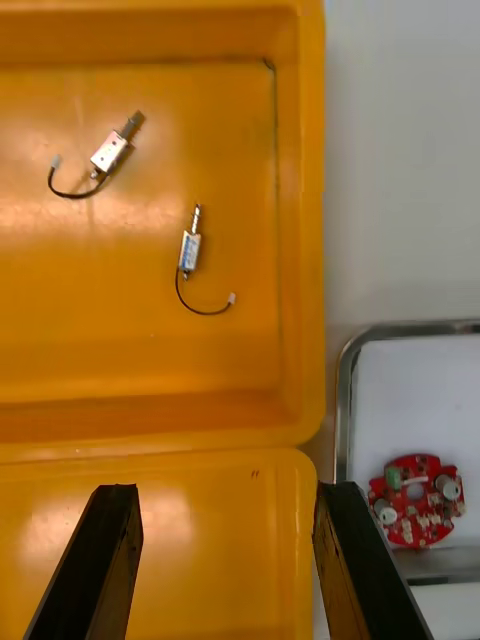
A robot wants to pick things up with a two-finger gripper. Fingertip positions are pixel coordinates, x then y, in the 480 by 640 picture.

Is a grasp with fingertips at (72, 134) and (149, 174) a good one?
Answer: Yes

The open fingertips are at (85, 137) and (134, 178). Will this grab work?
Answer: Yes

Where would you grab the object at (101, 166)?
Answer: [[96, 131], [137, 161]]

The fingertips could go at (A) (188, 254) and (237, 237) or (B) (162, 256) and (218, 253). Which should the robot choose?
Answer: B

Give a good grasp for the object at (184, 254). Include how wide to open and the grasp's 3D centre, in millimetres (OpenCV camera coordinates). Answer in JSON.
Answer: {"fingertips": [[170, 237], [212, 245]], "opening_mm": 35, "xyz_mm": [-31, -56, 321]}

